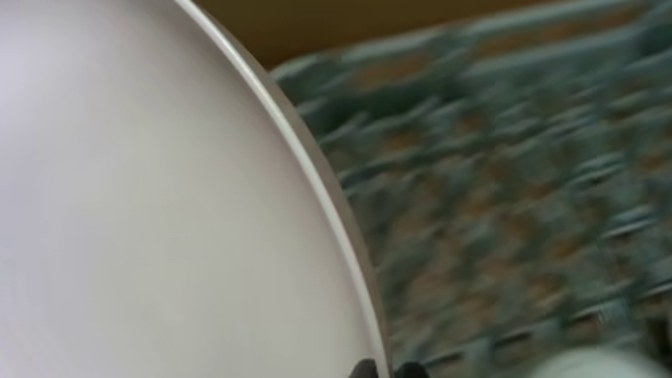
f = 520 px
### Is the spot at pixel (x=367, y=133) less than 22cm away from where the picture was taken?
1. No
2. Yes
1

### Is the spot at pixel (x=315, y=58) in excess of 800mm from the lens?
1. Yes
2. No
2

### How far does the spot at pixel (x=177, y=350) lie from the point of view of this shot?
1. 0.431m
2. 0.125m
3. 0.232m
2

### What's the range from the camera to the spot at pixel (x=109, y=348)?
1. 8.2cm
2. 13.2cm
2

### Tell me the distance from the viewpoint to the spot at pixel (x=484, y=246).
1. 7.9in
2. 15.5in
2

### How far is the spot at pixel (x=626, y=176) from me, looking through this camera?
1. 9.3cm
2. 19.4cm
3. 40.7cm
3

